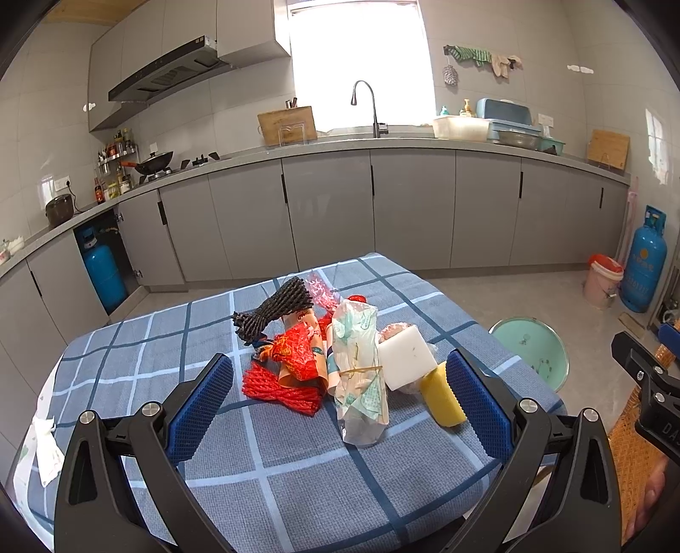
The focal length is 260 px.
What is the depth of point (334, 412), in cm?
29.2
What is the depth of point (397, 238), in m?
1.318
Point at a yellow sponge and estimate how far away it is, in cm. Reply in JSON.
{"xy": [442, 398], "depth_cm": 24.2}
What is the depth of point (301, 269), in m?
1.447
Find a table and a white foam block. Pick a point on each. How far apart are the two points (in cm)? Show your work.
Table: at (298, 481), depth ≈ 21.1 cm
White foam block: at (406, 362), depth ≈ 25.6 cm
Gap in the image plane ≈ 16.7 cm
Depth gap = 25.6 - 21.1 = 4.5 cm
Distance = √(gap in the image plane² + depth gap²) = √(16.7² + 4.5²) = 17.3 cm
